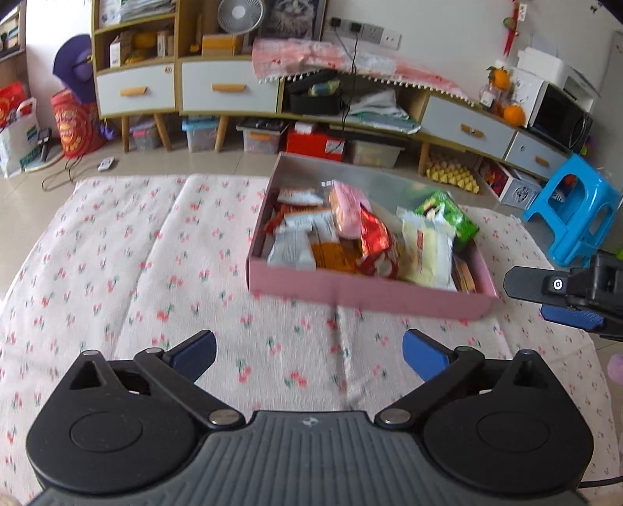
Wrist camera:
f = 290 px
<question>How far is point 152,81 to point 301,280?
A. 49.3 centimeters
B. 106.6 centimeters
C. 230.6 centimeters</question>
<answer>B. 106.6 centimeters</answer>
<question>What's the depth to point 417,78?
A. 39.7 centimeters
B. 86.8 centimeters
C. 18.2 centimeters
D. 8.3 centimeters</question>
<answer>B. 86.8 centimeters</answer>
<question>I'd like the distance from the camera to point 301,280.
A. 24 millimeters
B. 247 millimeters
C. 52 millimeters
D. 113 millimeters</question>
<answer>B. 247 millimeters</answer>
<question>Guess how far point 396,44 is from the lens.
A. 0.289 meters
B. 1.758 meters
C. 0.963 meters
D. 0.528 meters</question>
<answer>C. 0.963 meters</answer>
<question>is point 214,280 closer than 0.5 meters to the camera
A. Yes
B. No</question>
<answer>A. Yes</answer>
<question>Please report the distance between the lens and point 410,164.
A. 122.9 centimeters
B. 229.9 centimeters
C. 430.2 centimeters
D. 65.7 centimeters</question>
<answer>A. 122.9 centimeters</answer>
